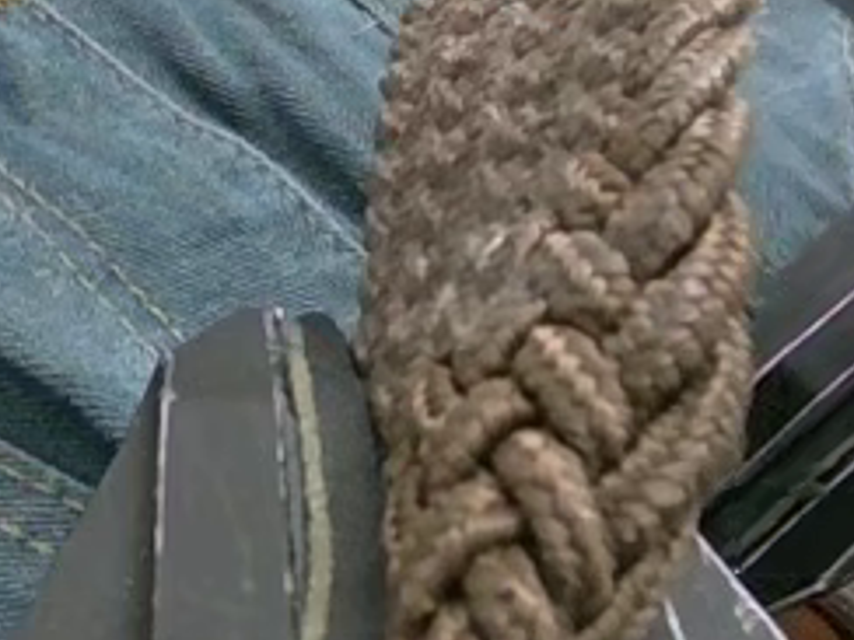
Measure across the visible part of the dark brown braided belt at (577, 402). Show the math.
Physical size ≈ 1.9 cm
Edges: (364, 382), (744, 418)
Apparent size = sqrt((744 - 364)^2 + (418 - 382)^2) = 382 px
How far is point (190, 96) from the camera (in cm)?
25.1
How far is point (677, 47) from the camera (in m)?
0.069
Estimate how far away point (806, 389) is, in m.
0.152
